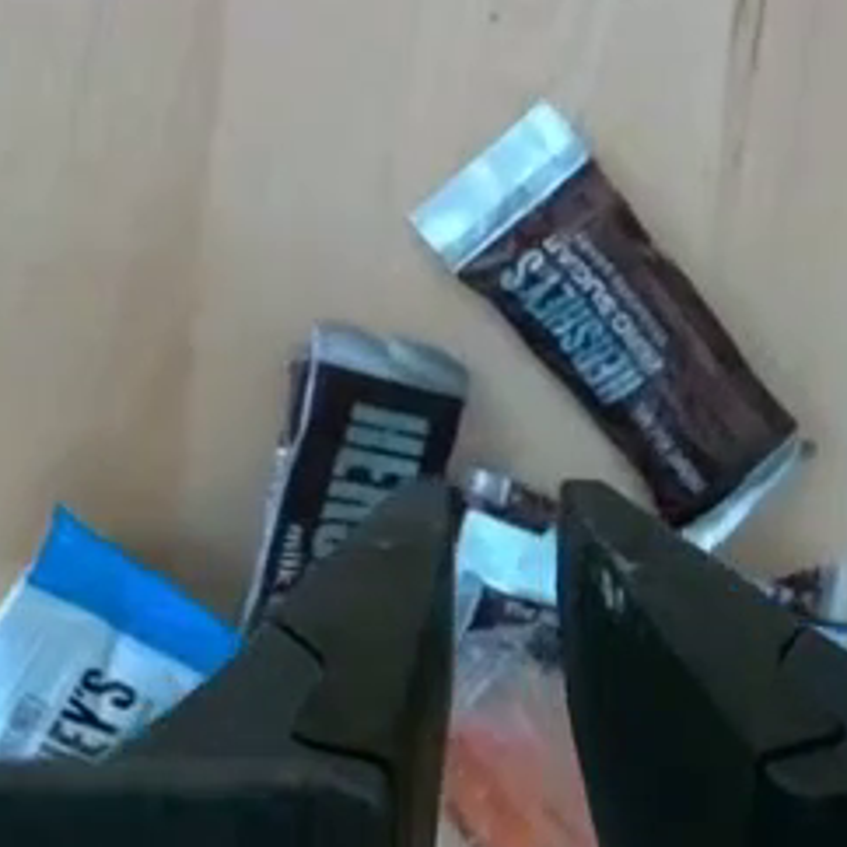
The dark brown candy bar @ <530, 225>, length end to end? (in millimetres) A rough figure will do.

76

What gripper opening do I need for the dark brown candy bar @ <530, 225>? (in millimetres) A rough figure will do.

27

